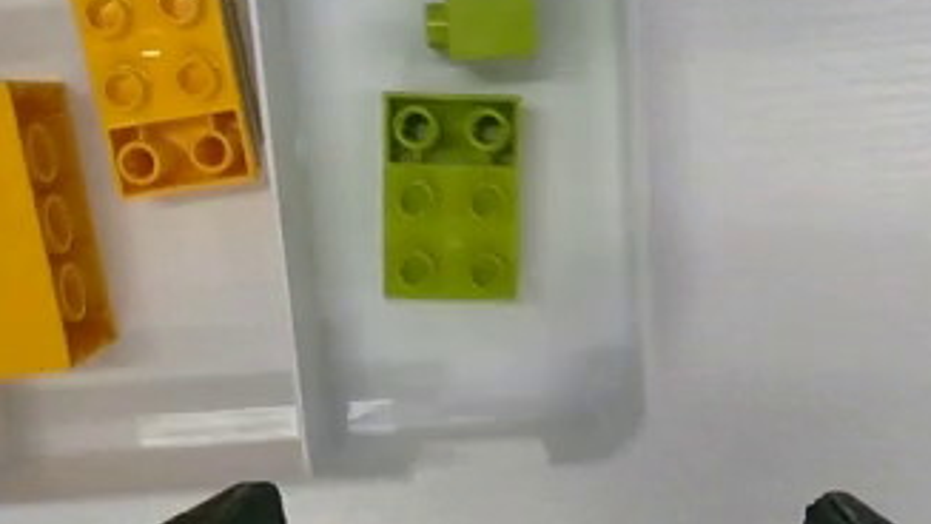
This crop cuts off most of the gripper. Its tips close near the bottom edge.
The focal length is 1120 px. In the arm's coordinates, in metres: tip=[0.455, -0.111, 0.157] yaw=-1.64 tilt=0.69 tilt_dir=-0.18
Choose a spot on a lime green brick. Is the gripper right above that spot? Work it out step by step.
Lime green brick: at (451, 146)
Going straight down, the gripper lands at: (505, 345)
Error right in the picture: about -0.012 m
Error up in the picture: about 0.048 m
Picture right, in the arm's axes = (cos(yaw), sin(yaw)) = (cos(-1.64), sin(-1.64)) = (-0.069, -0.998)
Picture up, in the arm's axes = (-sin(yaw), cos(yaw)) = (0.998, -0.069)
Move = error right * picture right + error up * picture up = -0.012 * (-0.069, -0.998) + 0.048 * (0.998, -0.069) = (0.049, 0.009) m
Goal = tip + move = (0.455, -0.111) + (0.049, 0.009) = (0.504, -0.102) m
Distance to move = sqrt(0.049^2 + 0.009^2) = 0.050 m
Lined up (within 0.02 m)? 0.050 >= 0.02, so no
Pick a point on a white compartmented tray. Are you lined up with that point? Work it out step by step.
White compartmented tray: at (260, 360)
Going straight down, the gripper lands at: (505, 345)
Error right in the picture: about -0.062 m
Error up in the picture: about -0.003 m
Picture right, in the arm's axes = (cos(yaw), sin(yaw)) = (cos(-1.64), sin(-1.64)) = (-0.069, -0.998)
Picture up, in the arm's axes = (-sin(yaw), cos(yaw)) = (0.998, -0.069)
Move = error right * picture right + error up * picture up = -0.062 * (-0.069, -0.998) + (-0.003) * (0.998, -0.069) = (0.001, 0.062) m
Goal = tip + move = (0.455, -0.111) + (0.001, 0.062) = (0.456, -0.049) m
Distance to move = sqrt(0.001^2 + 0.062^2) = 0.062 m
Lined up (within 0.02 m)? 0.062 >= 0.02, so no
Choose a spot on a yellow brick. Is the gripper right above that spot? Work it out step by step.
Yellow brick: at (7, 195)
Going straight down, the gripper lands at: (505, 345)
Error right in the picture: about -0.106 m
Error up in the picture: about 0.039 m
Picture right, in the arm's axes = (cos(yaw), sin(yaw)) = (cos(-1.64), sin(-1.64)) = (-0.069, -0.998)
Picture up, in the arm's axes = (-sin(yaw), cos(yaw)) = (0.998, -0.069)
Move = error right * picture right + error up * picture up = -0.106 * (-0.069, -0.998) + 0.039 * (0.998, -0.069) = (0.046, 0.103) m
Goal = tip + move = (0.455, -0.111) + (0.046, 0.103) = (0.501, -0.008) m
Distance to move = sqrt(0.046^2 + 0.103^2) = 0.113 m
Lined up (within 0.02 m)? 0.113 >= 0.02, so no
